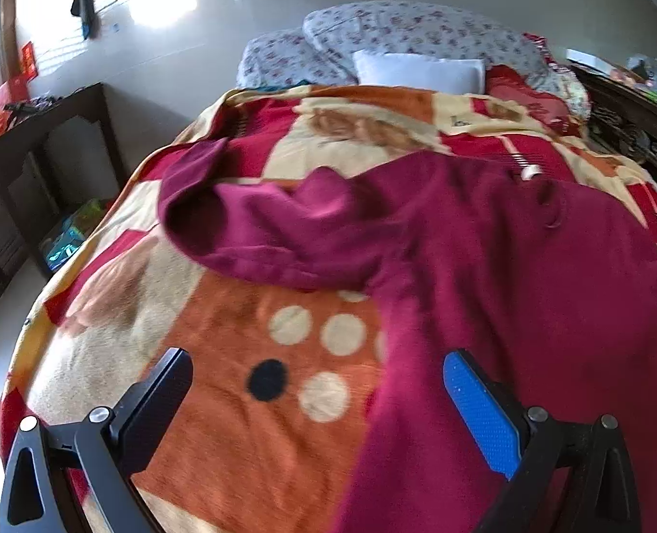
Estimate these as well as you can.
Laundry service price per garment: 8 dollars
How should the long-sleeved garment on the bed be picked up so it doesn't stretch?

Gently, by both shoulders

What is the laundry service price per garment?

The laundry service costs 8 dollars per garment.

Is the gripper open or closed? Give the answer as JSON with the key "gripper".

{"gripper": "open"}

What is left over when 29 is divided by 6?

A remainder of 5

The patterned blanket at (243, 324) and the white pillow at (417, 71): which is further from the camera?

the white pillow

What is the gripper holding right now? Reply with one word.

Nothing

